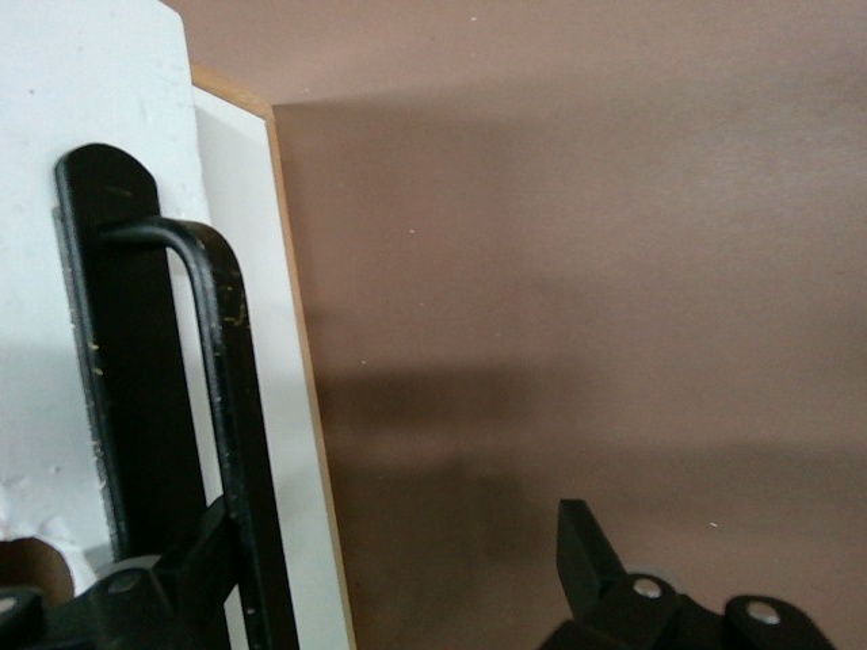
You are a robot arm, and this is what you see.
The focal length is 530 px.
**Question:** Estimate the sideways and vertical offset of the thin black loop handle at (225,406) from the gripper's line of sight. Report lengths in centimetres. Use signs: + is right and up.
**Answer:** (-4.2, 4.6)

